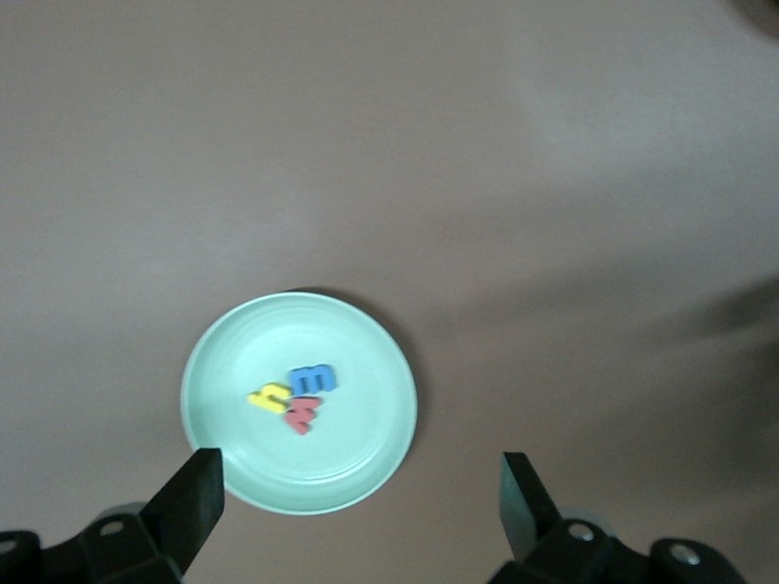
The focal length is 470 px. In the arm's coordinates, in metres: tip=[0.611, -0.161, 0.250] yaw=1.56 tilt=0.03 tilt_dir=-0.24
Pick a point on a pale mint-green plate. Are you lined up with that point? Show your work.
Pale mint-green plate: pixel (282, 469)
Spot straight below the gripper: (382, 340)
Gap right in the picture ≈ -0.096 m
Gap up in the picture ≈ -0.124 m
Picture right, in the arm's axes = (cos(yaw), sin(yaw)) = (cos(1.56), sin(1.56)) = (0.011, 1.000)
Picture up, in the arm's axes = (-sin(yaw), cos(yaw)) = (-1.000, 0.011)
Move = gap right · picture right + gap up · picture up = -0.096 · (0.011, 1.000) + (-0.124) · (-1.000, 0.011) = (0.123, -0.097) m
New position = tip + move = (0.611, -0.161) + (0.123, -0.097) = (0.734, -0.258) m
Distance to move = √(0.123² + (-0.097)²) = 0.157 m
Lined up (within 0.02 m)? 0.157 ≥ 0.02, so no
